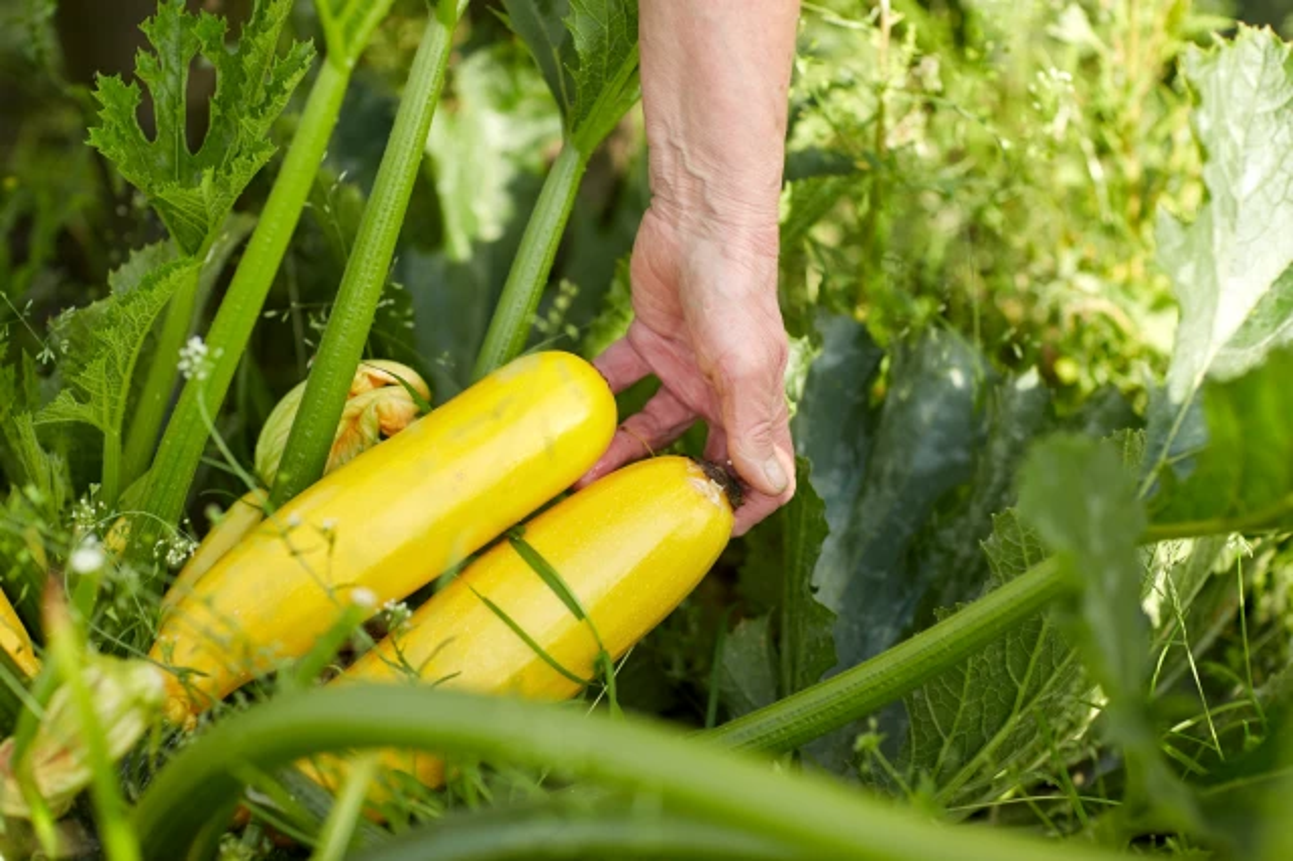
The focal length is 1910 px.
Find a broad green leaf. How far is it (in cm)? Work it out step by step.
Pixel: (908, 488)
Edges: (847, 767), (936, 334)
Size in the image = sqrt((936 - 847)^2 + (767 - 334)^2) = 442 px
True size: about 23.1 cm
Distance = focal length * true size / size in the image = 1910 * 23.1 / 442 = 99.8 cm
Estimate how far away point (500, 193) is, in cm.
118.7
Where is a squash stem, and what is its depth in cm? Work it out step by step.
Pixel: (243, 300)
Edges: (150, 526), (340, 65)
Size in the image = sqrt((340 - 150)^2 + (526 - 65)^2) = 499 px
True size: about 20.5 cm
Distance = focal length * true size / size in the image = 1910 * 20.5 / 499 = 78.5 cm
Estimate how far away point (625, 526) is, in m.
0.82
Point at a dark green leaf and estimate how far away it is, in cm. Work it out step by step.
Pixel: (1104, 601)
Edges: (1063, 435), (1160, 823)
Size in the image = sqrt((1160 - 1063)^2 + (823 - 435)^2) = 400 px
True size: about 12.9 cm
Distance = focal length * true size / size in the image = 1910 * 12.9 / 400 = 61.6 cm
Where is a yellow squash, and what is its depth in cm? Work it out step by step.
Pixel: (386, 522)
Edges: (168, 680), (601, 380)
Size in the image = sqrt((601 - 168)^2 + (680 - 380)^2) = 527 px
True size: about 22.1 cm
Distance = focal length * true size / size in the image = 1910 * 22.1 / 527 = 80.1 cm
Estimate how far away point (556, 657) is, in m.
0.81
